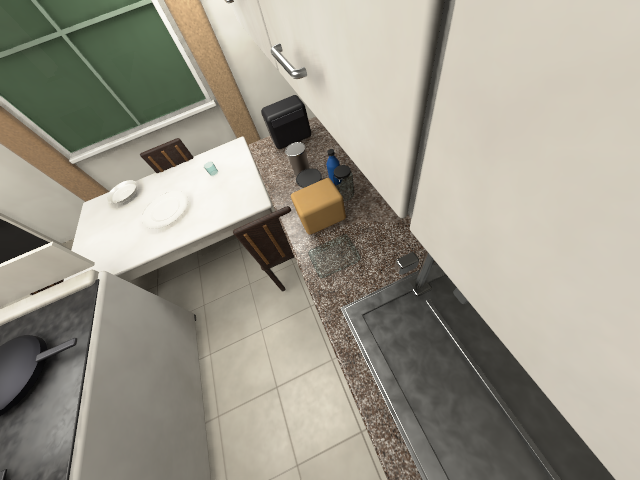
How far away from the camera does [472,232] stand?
10.61 inches

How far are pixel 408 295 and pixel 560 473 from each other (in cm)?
62.7

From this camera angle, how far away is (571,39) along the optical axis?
13.0 cm

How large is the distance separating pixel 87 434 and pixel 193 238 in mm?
1070

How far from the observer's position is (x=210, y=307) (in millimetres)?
2239

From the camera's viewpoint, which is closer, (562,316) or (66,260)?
(562,316)

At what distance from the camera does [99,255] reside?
1786 millimetres

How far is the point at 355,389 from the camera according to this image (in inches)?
35.43

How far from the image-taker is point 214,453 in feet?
5.39

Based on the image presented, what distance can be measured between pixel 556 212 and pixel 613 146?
5.4cm

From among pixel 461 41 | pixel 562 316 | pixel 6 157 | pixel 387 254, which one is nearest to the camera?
pixel 461 41

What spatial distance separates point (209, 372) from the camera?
1.93 meters

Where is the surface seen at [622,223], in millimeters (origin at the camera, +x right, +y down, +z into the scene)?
(176, -10, 143)

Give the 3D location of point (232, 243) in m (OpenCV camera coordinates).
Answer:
(-0.926, 0.037, 2.601)

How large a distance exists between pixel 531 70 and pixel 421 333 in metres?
0.96

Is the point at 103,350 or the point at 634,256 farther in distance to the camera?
the point at 103,350

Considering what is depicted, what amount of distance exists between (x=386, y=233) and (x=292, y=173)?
0.76m

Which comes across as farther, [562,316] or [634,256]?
[562,316]

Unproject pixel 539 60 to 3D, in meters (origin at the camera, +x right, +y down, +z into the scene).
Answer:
(0.131, -0.107, 0.147)

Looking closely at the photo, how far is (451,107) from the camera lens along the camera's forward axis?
223 mm

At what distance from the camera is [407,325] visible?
3.211 ft

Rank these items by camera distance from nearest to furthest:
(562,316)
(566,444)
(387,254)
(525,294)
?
(562,316) < (525,294) < (566,444) < (387,254)

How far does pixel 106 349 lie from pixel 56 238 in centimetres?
247.5
